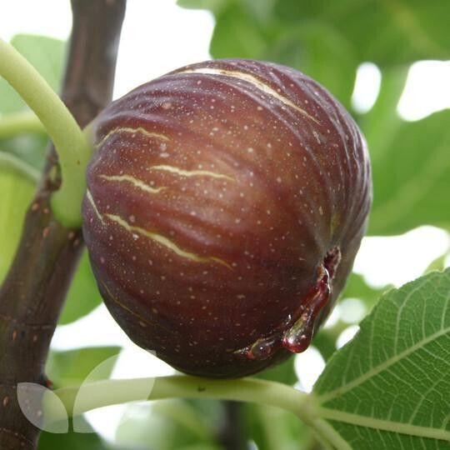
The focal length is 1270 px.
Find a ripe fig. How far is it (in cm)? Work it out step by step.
Location: (225, 214)
Edges: (195, 374), (255, 62)
Apparent span = √((255 - 195)² + (374 - 62)²) = 318 px
True span ≈ 5.1 cm
Distance = focal length · true span / apparent span = 1270 · 5.1 / 318 = 20.4 cm
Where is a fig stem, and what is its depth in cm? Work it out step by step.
Location: (190, 390)
Edges: (45, 392), (317, 405)
Apparent span = √((317 - 45)² + (405 - 392)²) = 272 px
True span ≈ 4.8 cm
Distance = focal length · true span / apparent span = 1270 · 4.8 / 272 = 22.4 cm
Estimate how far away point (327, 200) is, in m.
0.208
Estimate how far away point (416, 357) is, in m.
0.224
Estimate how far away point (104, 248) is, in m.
0.207
